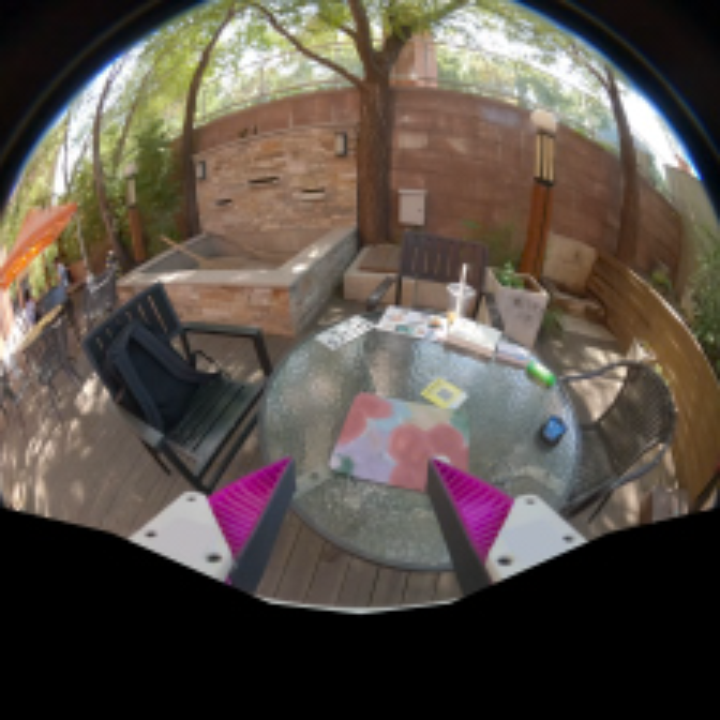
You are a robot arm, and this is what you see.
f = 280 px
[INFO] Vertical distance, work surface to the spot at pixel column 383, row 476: 0.0 centimetres
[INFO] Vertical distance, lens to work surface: 44.5 centimetres
